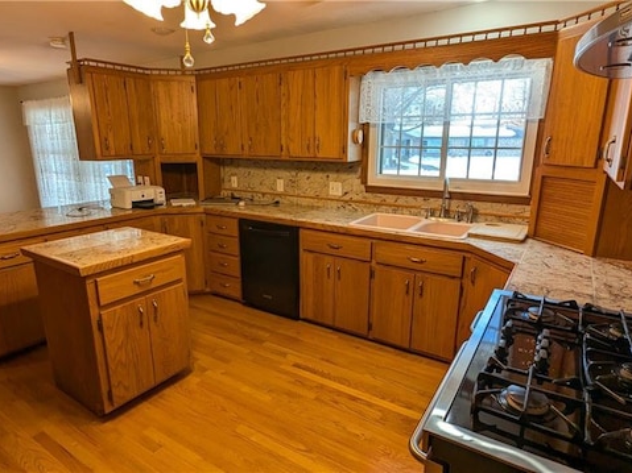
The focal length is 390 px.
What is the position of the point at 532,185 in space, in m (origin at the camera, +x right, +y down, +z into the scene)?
(1.44, -0.34, 2.67)

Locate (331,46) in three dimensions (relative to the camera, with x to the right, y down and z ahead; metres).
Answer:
(0.12, -1.55, 3.20)

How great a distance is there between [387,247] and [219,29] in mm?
2205

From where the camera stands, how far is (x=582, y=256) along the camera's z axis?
2.02 meters

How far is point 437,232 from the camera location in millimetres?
2872

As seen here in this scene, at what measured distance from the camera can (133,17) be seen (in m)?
2.74

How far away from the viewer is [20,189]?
635 centimetres

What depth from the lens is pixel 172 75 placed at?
11.8ft

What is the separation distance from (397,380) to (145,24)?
122 inches

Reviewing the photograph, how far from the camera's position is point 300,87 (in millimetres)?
3124

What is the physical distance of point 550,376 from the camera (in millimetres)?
989

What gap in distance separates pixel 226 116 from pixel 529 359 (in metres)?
3.19

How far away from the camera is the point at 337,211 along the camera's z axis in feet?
10.9

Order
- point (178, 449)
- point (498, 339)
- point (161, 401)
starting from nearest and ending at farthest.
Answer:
point (498, 339)
point (178, 449)
point (161, 401)

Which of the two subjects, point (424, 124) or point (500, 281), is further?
point (424, 124)

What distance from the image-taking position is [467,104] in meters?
2.76

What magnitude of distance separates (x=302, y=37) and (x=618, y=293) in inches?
114

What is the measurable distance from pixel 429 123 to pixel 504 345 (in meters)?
2.20

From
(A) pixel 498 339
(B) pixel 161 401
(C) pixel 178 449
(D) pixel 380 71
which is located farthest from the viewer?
(D) pixel 380 71

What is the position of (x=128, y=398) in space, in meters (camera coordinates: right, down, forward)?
(-1.02, 0.89, 2.09)

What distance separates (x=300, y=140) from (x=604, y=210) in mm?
2102

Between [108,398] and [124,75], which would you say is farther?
[124,75]

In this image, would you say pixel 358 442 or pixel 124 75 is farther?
pixel 124 75
